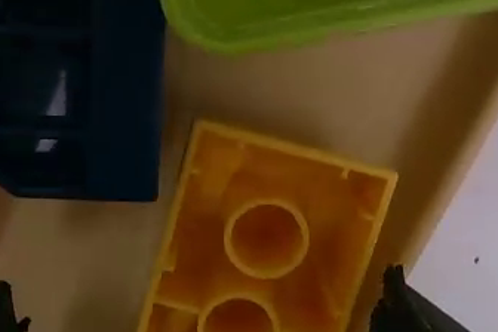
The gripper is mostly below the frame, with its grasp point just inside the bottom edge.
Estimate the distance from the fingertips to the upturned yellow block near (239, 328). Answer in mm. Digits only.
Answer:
8
